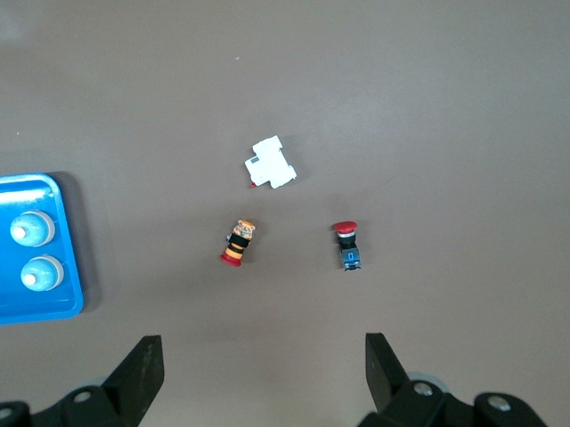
In camera coordinates, the bells at <31, 229> have a depth of 23 inches.
The scene depth at the surface at <479, 353> is 25 inches.
The scene depth at the surface at <38, 156> is 24 inches.
The estimated depth of the surface at <166, 336> from the camera is 26 inches.
